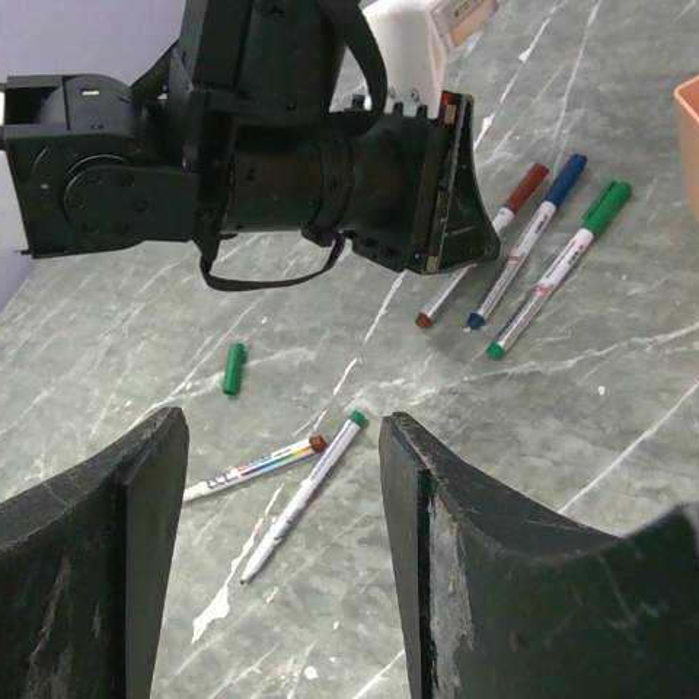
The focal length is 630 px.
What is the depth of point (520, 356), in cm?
38.4
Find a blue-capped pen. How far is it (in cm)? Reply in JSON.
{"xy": [568, 174], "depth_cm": 42.1}
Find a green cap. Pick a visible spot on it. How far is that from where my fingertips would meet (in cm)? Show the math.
Where the fingertips would meet: pixel (284, 426), depth ≈ 14.9 cm
Green cap: pixel (616, 192), depth ≈ 39.5 cm
Forward = object depth − fingertip depth = 39.5 − 14.9 = 24.6 cm
Right of the fingertips ≈ 20.0 cm
Down from the fingertips ≈ -11.5 cm
Distance = √(forward² + right² + down²) = √(24.6² + 20.0² + (-11.5)²) = 33.7 cm
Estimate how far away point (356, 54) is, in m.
0.271
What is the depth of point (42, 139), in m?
0.245
